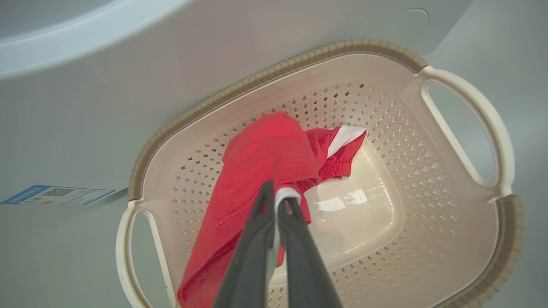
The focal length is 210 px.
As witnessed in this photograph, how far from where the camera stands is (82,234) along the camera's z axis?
0.972ft

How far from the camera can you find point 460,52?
0.379 metres

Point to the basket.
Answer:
(466, 99)

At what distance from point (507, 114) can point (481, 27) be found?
18.7 centimetres

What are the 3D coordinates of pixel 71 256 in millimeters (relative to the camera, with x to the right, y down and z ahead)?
(-299, 134, 290)

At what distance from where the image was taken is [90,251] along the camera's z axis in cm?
29.3

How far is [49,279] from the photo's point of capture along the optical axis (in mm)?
283

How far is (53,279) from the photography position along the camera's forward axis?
0.929 ft

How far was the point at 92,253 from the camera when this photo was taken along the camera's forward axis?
0.958ft

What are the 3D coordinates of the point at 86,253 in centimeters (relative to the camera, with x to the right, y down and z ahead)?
(-27.6, 12.9, 29.2)

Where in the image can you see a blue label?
[55,194]

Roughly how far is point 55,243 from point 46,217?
0.043 metres

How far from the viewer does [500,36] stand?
39.1 cm

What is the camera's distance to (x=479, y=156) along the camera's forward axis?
13.25 inches
